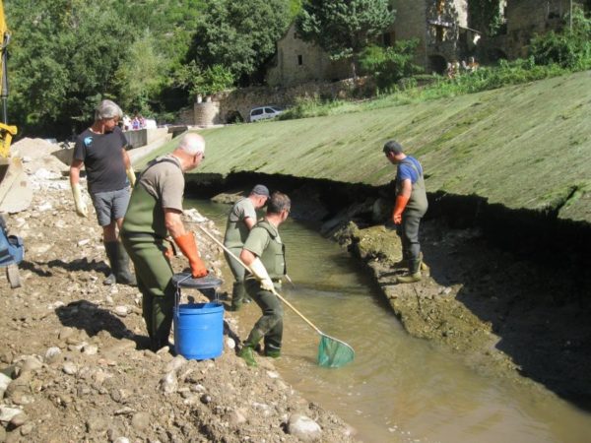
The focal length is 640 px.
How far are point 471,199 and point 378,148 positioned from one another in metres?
5.60

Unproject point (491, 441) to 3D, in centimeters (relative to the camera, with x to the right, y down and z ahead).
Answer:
(150, 169, 492)

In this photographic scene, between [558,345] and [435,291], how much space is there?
204 cm

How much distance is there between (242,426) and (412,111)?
13.6 metres

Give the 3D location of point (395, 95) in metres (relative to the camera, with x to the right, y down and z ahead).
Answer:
(4.08, -5.13, 26.19)

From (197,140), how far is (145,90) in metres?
49.8

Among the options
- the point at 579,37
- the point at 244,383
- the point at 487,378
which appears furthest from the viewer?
the point at 579,37

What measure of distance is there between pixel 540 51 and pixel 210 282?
2374 centimetres

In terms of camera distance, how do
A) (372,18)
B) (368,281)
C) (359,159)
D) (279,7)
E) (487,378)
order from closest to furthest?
(487,378), (368,281), (359,159), (372,18), (279,7)

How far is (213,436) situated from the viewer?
4230 millimetres

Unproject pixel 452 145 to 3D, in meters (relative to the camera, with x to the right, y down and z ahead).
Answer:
(2.96, -1.44, 12.06)

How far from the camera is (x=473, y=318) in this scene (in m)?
7.15

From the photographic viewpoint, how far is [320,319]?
8000mm

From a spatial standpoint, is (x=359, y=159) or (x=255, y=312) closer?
(x=255, y=312)

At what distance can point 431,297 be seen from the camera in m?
7.93

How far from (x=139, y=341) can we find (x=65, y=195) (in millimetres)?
10024

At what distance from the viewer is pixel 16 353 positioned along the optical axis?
552 centimetres

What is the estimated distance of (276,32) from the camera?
173 feet

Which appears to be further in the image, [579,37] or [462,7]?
[462,7]

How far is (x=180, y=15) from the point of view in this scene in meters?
77.3

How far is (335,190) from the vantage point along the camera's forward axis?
1645cm

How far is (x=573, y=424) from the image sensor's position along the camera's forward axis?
5059mm

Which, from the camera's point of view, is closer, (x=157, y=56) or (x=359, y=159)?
(x=359, y=159)
